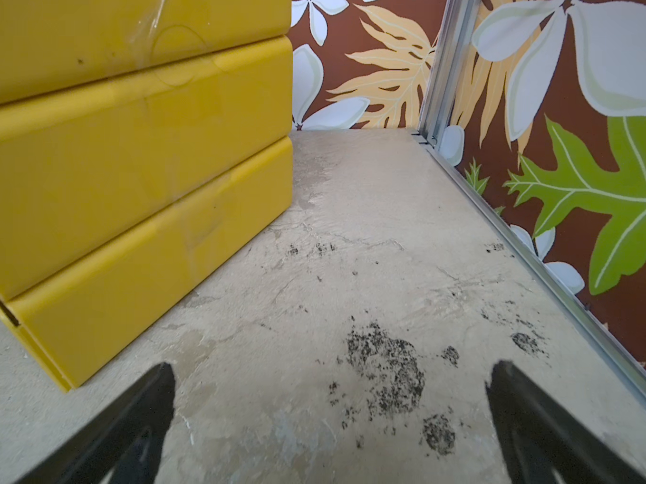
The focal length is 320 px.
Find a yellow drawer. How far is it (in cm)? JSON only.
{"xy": [23, 182], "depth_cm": 12.1}
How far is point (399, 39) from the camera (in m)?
0.47
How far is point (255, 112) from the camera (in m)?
0.23
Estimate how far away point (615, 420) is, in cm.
19.7
